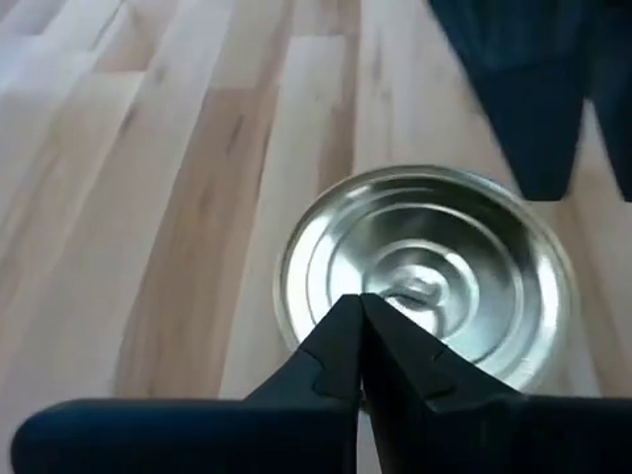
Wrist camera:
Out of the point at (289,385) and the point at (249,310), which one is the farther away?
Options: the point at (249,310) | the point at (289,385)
the point at (249,310)
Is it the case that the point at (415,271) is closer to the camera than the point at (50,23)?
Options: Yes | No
Yes
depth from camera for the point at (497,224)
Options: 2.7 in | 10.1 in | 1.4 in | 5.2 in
5.2 in
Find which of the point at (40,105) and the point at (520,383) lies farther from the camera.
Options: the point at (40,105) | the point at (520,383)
the point at (40,105)
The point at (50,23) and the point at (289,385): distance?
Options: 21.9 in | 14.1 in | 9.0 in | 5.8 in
14.1 in
